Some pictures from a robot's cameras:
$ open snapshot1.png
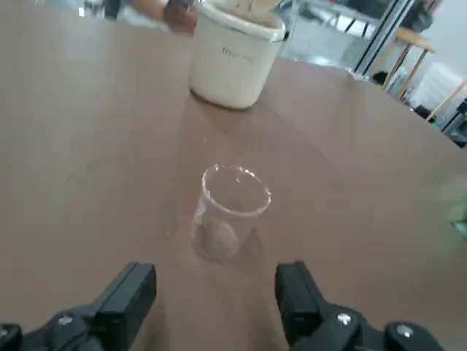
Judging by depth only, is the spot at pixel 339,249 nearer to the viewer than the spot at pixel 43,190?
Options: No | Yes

No

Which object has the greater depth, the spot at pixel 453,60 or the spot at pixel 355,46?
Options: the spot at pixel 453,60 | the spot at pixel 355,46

the spot at pixel 453,60

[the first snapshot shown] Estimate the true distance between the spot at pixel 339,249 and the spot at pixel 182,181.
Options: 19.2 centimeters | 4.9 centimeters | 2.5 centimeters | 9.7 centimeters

19.2 centimeters

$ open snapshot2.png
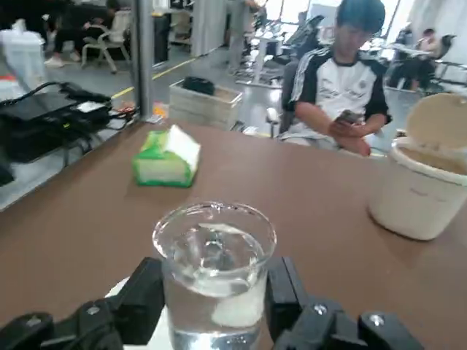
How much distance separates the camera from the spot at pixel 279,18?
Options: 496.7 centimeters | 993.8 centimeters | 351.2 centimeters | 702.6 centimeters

496.7 centimeters

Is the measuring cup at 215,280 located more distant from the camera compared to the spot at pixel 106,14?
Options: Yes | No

No

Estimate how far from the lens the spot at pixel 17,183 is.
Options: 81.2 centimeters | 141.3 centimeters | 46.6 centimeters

46.6 centimeters

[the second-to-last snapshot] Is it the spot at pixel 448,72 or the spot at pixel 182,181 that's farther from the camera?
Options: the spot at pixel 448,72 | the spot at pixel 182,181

the spot at pixel 448,72

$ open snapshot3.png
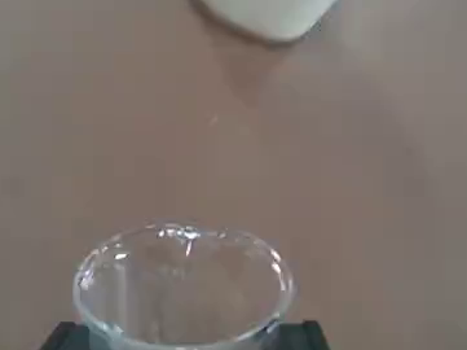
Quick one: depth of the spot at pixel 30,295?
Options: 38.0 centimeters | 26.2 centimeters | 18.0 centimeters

26.2 centimeters

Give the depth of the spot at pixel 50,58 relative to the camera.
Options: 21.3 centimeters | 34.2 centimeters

34.2 centimeters

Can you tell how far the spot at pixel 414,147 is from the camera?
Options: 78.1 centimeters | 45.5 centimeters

45.5 centimeters

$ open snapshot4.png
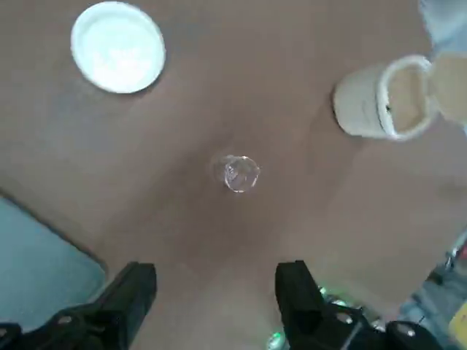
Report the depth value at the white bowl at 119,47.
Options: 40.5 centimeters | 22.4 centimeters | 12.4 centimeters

40.5 centimeters

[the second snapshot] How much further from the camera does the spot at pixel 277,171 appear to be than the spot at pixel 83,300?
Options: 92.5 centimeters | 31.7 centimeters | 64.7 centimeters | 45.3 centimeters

31.7 centimeters

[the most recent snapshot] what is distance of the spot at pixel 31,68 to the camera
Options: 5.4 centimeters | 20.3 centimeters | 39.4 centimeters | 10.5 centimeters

39.4 centimeters

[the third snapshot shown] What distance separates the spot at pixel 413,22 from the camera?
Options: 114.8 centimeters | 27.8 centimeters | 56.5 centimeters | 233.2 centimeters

56.5 centimeters

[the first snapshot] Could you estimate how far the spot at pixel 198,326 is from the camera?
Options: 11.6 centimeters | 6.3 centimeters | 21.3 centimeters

21.3 centimeters

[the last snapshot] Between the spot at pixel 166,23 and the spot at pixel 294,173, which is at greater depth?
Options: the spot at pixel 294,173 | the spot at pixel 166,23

the spot at pixel 294,173

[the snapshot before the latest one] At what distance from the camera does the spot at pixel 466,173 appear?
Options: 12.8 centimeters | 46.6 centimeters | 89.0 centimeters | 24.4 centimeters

46.6 centimeters

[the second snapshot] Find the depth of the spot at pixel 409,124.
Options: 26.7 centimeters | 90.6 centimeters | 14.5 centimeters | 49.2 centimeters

49.2 centimeters

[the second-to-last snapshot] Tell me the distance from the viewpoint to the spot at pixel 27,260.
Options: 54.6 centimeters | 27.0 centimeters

27.0 centimeters

